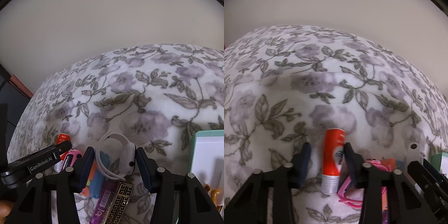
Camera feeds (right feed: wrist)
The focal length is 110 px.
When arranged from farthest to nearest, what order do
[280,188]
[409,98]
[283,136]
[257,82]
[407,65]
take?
[407,65] > [409,98] > [257,82] > [283,136] > [280,188]

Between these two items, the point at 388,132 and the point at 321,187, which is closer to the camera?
the point at 321,187

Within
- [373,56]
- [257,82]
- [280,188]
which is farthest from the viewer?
[373,56]

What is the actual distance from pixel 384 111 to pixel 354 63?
119mm

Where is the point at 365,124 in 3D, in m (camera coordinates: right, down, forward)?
(0.043, 0.017, 0.148)

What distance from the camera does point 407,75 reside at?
238 millimetres

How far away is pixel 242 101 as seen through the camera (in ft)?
0.423

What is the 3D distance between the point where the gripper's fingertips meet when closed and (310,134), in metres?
0.024

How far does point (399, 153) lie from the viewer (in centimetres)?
13.6

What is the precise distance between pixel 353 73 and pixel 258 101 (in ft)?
0.579

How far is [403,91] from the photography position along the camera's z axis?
199 millimetres

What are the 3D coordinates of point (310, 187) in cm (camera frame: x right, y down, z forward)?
(-2.8, 8.8, 9.8)

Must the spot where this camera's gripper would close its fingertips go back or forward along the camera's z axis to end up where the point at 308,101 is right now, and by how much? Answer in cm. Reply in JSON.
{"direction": "forward", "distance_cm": 2.1}

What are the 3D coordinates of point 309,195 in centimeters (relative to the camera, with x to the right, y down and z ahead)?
(-2.8, 9.8, 9.3)

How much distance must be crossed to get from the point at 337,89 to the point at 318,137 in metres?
0.081

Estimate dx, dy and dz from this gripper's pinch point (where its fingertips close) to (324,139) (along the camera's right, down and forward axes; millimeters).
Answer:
(-2, -9, 1)

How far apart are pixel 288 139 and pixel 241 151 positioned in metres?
0.078

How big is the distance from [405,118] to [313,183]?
183 millimetres

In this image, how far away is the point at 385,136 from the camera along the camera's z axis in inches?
5.68

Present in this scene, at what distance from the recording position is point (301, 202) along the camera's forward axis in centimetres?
8.6

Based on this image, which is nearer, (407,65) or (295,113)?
(295,113)

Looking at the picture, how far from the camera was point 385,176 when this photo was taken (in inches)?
2.52

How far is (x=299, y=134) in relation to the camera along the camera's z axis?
12.6 cm

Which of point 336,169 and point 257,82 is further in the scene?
point 257,82

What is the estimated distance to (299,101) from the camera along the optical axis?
5.78 inches

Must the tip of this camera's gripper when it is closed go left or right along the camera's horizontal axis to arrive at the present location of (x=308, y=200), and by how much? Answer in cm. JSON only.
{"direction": "left", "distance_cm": 1.8}

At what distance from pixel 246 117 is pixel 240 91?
6.6 cm
